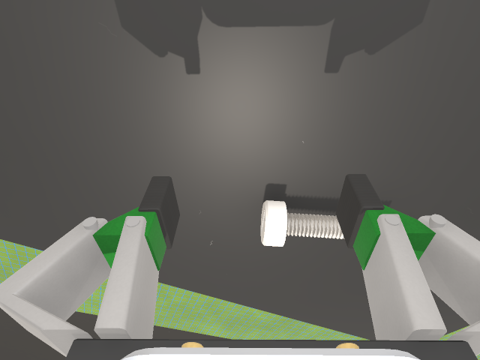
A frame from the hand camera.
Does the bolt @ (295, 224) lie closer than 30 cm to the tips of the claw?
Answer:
yes
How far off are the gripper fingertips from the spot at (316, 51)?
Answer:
10.0 cm
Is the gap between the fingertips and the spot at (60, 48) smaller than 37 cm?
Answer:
yes
